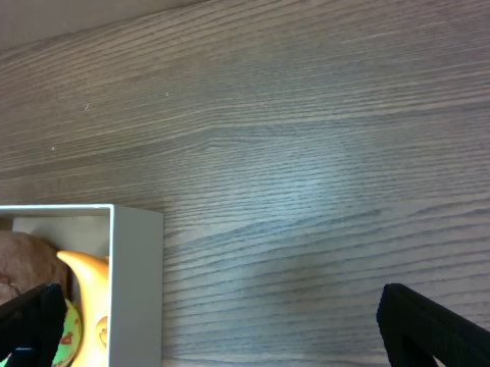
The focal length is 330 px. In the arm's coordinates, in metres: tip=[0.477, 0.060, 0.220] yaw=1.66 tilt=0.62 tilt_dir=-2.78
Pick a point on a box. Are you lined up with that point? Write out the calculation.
Box: at (113, 230)
Where the gripper would land, going straight down: (261, 257)
Error right in the picture ~ -0.101 m
Error up in the picture ~ 0.022 m
Picture right, in the arm's axes = (cos(yaw), sin(yaw)) = (cos(1.66), sin(1.66)) = (-0.089, 0.996)
Picture up, in the arm's axes = (-sin(yaw), cos(yaw)) = (-0.996, -0.089)
Move = error right * picture right + error up * picture up = -0.101 * (-0.089, 0.996) + 0.022 * (-0.996, -0.089) = (-0.013, -0.103) m
Target = tip + move = (0.477, 0.060) + (-0.013, -0.103) = (0.464, -0.043) m
Length of the move = sqrt((-0.013)**2 + (-0.103)**2) = 0.104 m
Lined up (within 0.02 m)? 0.104 >= 0.02, so no
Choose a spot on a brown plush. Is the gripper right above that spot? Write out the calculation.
Brown plush: at (5, 263)
Where the gripper would land, going straight down: (261, 257)
Error right in the picture ~ -0.212 m
Error up in the picture ~ -0.006 m
Picture right, in the arm's axes = (cos(yaw), sin(yaw)) = (cos(1.66), sin(1.66)) = (-0.089, 0.996)
Picture up, in the arm's axes = (-sin(yaw), cos(yaw)) = (-0.996, -0.089)
Move = error right * picture right + error up * picture up = -0.212 * (-0.089, 0.996) + (-0.006) * (-0.996, -0.089) = (0.025, -0.211) m
Target = tip + move = (0.477, 0.060) + (0.025, -0.211) = (0.502, -0.151) m
Length of the move = sqrt(0.025**2 + (-0.211)**2) = 0.212 m
Lined up (within 0.02 m)? 0.212 >= 0.02, so no
